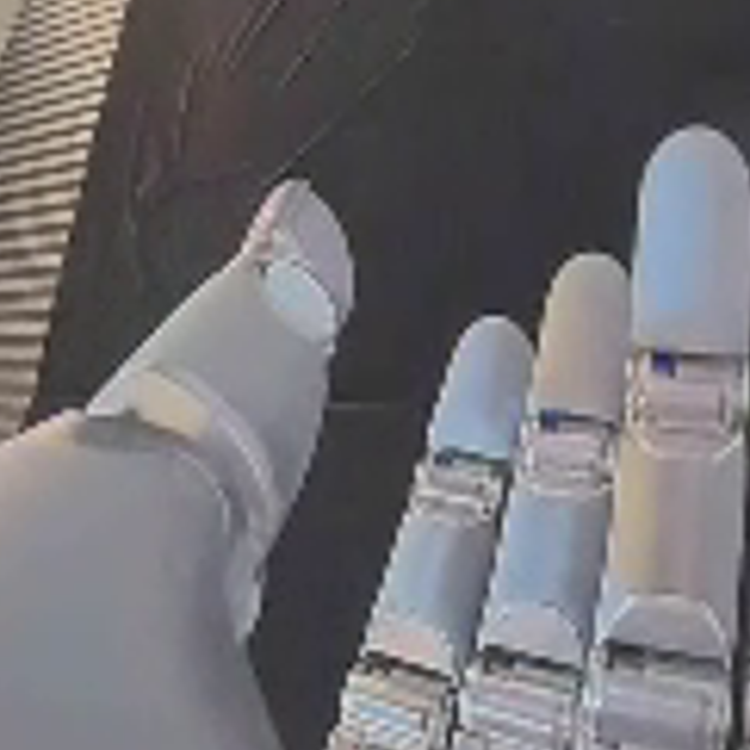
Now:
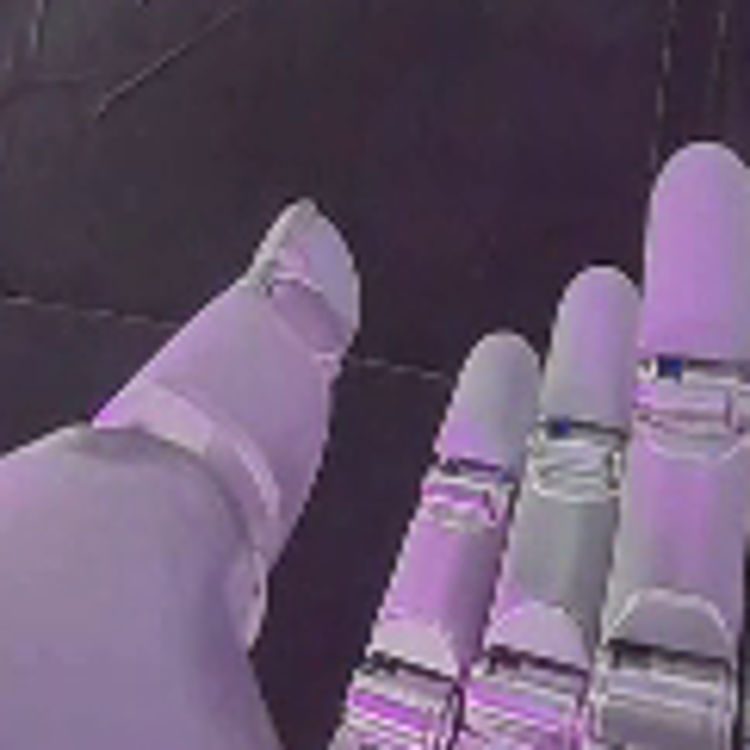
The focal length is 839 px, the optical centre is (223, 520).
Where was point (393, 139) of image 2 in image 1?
[557, 187]
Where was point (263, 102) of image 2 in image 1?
[420, 170]
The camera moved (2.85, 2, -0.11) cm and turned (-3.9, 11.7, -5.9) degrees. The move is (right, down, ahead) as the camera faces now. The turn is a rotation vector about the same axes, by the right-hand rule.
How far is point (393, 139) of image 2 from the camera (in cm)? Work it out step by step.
In image 1: (557, 187)
Lens distortion: too large to triangulate
Depth by eye ≈ 86.8 cm
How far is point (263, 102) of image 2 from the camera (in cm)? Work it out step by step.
In image 1: (420, 170)
Lens distortion: too large to triangulate
Depth by eye ≈ 95.3 cm
